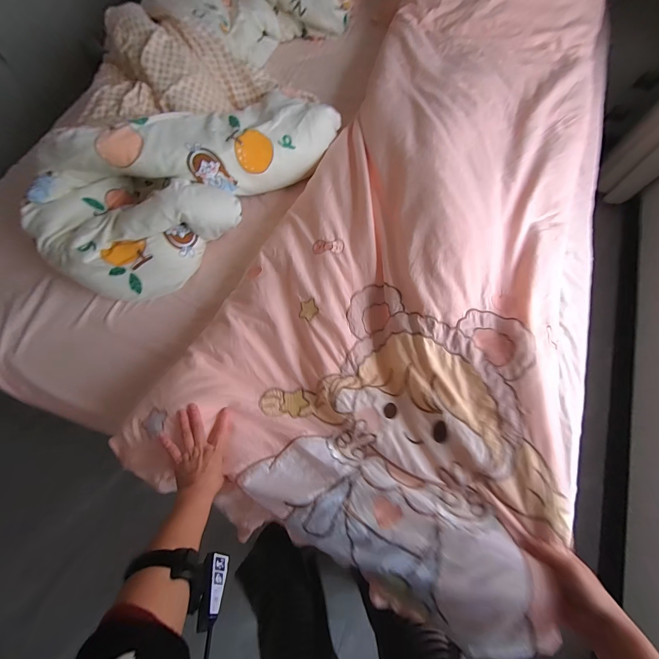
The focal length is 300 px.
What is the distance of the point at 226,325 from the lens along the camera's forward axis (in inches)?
24.53

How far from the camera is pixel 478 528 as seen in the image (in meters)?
0.40

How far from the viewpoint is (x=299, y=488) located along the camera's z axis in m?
0.48

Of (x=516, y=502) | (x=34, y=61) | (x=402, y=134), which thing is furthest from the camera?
(x=34, y=61)

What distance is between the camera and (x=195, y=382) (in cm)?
54.8

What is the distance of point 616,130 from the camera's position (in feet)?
4.31

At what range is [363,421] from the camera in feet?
1.67

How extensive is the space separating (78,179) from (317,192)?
53.5cm

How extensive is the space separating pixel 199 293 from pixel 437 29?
1.08 metres

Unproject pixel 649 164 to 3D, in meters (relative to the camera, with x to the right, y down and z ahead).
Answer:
(1.229, -0.633, 1.143)

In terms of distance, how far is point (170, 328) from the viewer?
0.67 meters

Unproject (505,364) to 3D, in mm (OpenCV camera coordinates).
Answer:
(304, 60, 515)

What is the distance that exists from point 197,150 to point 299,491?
2.382 feet

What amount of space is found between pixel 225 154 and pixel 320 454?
680 mm

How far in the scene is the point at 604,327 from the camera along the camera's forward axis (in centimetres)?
122.5

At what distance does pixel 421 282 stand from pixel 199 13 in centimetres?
99.3

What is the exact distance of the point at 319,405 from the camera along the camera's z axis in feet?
1.82

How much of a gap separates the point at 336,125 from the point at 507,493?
0.92m

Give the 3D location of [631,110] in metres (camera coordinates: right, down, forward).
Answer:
(1.267, -0.917, 1.250)

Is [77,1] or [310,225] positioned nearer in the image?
[310,225]

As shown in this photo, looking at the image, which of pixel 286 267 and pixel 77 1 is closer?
pixel 286 267

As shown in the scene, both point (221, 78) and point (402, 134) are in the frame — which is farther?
point (221, 78)

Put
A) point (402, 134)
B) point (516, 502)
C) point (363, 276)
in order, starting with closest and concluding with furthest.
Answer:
point (516, 502) < point (363, 276) < point (402, 134)
